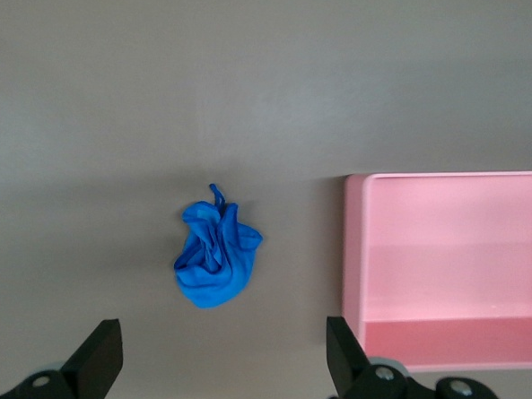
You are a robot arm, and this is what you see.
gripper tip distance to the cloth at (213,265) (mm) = 289
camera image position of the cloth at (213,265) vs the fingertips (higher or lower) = higher
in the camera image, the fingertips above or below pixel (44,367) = above
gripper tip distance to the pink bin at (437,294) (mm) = 448
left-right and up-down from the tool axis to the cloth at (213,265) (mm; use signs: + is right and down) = -29, 61
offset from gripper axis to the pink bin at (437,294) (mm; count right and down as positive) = 289, 119
